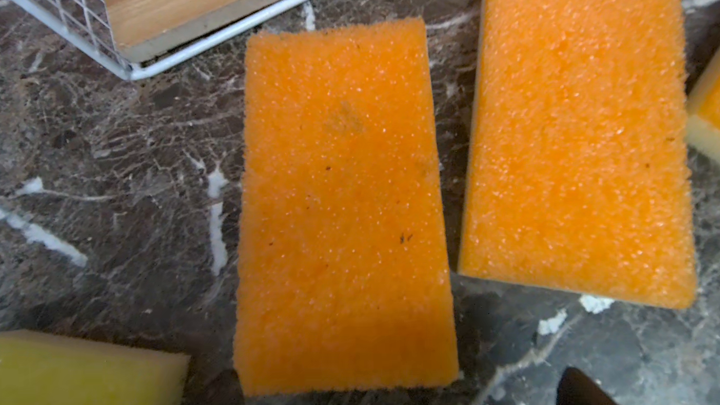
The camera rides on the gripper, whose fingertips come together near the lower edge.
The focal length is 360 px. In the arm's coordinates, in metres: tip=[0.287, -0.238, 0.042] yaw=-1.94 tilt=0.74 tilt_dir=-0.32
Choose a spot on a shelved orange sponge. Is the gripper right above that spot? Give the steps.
Shelved orange sponge: pixel (576, 218)
Going straight down, the gripper lands at: (394, 379)
Error right in the image ≈ 0.058 m
Error up in the image ≈ 0.044 m
Image right, in the arm's axes = (cos(yaw), sin(yaw)) = (cos(-1.94), sin(-1.94)) = (-0.361, -0.933)
Image up, in the arm's axes = (-sin(yaw), cos(yaw)) = (0.933, -0.361)
Move = error right × image right + error up × image up = 0.058 × (-0.361, -0.933) + 0.044 × (0.933, -0.361) = (0.020, -0.070) m
New position = tip + move = (0.287, -0.238) + (0.020, -0.070) = (0.307, -0.308) m
Distance to move = √(0.020² + (-0.070)²) = 0.073 m
Lined up (within 0.02 m)? 0.073 ≥ 0.02, so no
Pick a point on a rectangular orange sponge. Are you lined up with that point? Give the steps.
Rectangular orange sponge: pixel (344, 289)
Going straight down, the gripper lands at: (394, 379)
Error right in the image ≈ -0.016 m
Error up in the image ≈ 0.024 m
Image right, in the arm's axes = (cos(yaw), sin(yaw)) = (cos(-1.94), sin(-1.94)) = (-0.361, -0.933)
Image up, in the arm's axes = (-sin(yaw), cos(yaw)) = (0.933, -0.361)
Move = error right × image right + error up × image up = -0.016 × (-0.361, -0.933) + 0.024 × (0.933, -0.361) = (0.028, 0.006) m
New position = tip + move = (0.287, -0.238) + (0.028, 0.006) = (0.315, -0.232) m
Distance to move = √(0.028² + 0.006²) = 0.029 m
Lined up (within 0.02 m)? 0.029 ≥ 0.02, so no
